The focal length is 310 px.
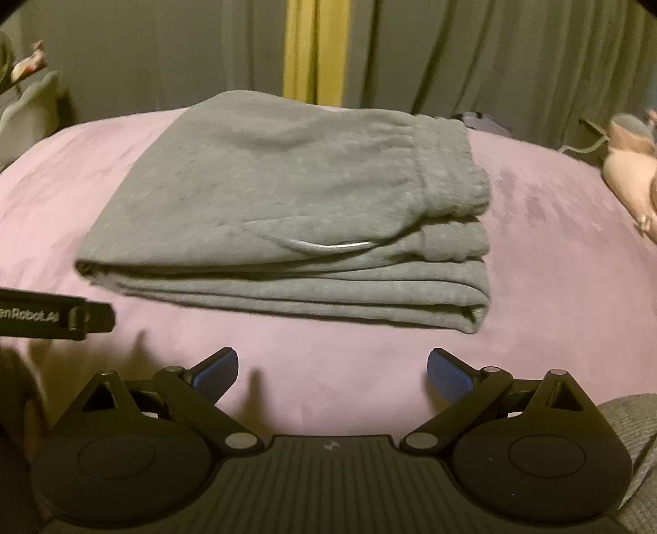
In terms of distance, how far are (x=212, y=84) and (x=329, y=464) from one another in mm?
1303

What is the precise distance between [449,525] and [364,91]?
47.31 inches

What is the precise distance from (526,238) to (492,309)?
110mm

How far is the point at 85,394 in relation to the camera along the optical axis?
2.39 inches

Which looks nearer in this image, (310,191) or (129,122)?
(310,191)

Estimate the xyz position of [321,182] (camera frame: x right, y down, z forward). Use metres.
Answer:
(-0.008, -0.067, 0.207)

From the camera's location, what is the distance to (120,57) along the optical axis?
0.81 meters

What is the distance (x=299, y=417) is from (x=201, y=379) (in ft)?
0.26

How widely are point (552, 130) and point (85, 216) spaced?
147.7cm

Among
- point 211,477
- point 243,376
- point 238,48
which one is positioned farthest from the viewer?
point 238,48

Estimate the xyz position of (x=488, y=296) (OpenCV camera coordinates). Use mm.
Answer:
(100, 11, 178)

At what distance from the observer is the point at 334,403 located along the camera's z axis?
0.529ft

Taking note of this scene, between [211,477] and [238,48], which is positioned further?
[238,48]

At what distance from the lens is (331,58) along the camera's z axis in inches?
35.03

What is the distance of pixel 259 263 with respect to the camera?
0.567ft

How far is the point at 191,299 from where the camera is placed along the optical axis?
7.54 inches

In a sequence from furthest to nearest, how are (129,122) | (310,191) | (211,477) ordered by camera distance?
(129,122), (310,191), (211,477)

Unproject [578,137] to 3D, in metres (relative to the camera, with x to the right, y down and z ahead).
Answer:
(1.039, -0.598, 0.875)

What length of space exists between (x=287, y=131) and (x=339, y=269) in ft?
0.52

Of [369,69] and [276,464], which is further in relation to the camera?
[369,69]

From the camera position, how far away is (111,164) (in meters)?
0.32

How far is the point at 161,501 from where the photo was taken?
0.114 ft

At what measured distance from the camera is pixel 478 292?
177 mm
